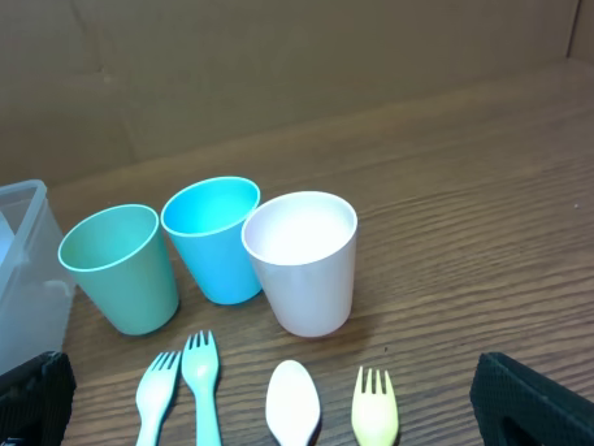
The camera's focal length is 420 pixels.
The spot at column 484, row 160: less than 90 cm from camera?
Yes.
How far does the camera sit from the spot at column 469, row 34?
Around 0.615 m.
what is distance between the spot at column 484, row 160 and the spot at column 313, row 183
Around 0.184 m.
